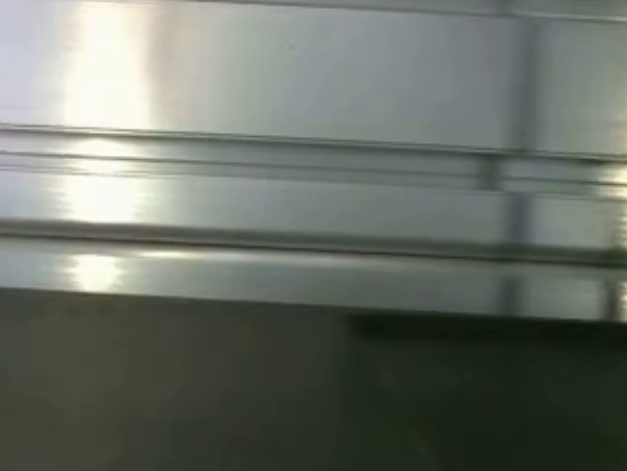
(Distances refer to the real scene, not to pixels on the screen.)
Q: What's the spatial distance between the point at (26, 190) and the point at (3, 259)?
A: 1.9 centimetres
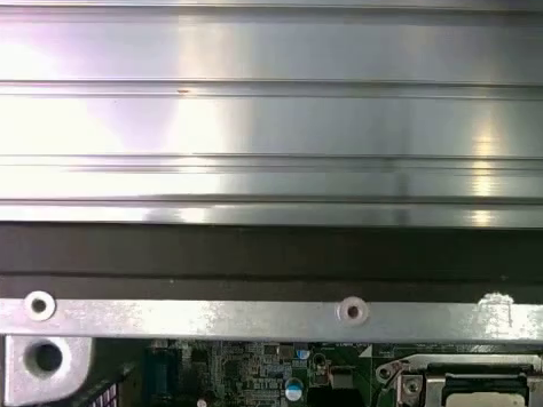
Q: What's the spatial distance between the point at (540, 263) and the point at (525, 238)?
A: 0.5 centimetres
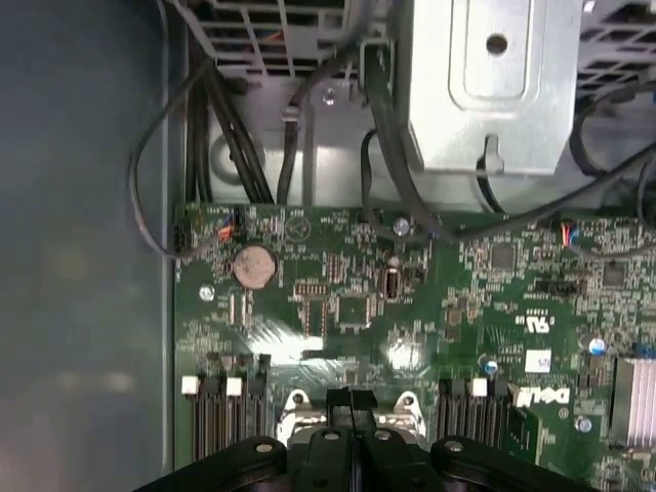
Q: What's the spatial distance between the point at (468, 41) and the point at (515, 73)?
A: 1.6 centimetres
